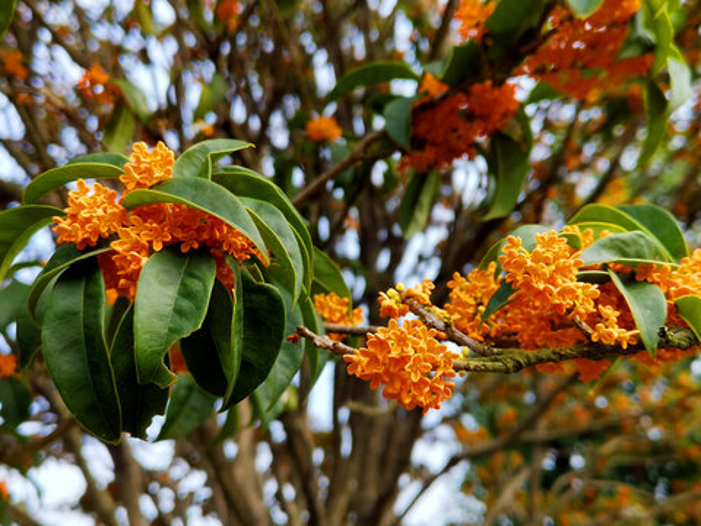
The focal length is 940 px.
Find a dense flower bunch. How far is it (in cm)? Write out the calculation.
Location: (145, 225)
Edges: (54, 218), (253, 244)
Size in pixels = √((253 - 54)² + (244 - 218)²) = 201 px
Real size ≈ 9.2 cm
Depth = focal length · real size / size in pixels = 940 · 9.2 / 201 = 43.0 cm
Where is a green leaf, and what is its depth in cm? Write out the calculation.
Location: (82, 351)
Edges: (69, 269), (98, 437)
Size in pixels = √((98 - 69)² + (437 - 269)²) = 170 px
Real size ≈ 7.7 cm
Depth = focal length · real size / size in pixels = 940 · 7.7 / 170 = 42.6 cm
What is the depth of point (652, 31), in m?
0.638
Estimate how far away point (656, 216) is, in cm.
53.7
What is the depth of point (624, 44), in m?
0.631
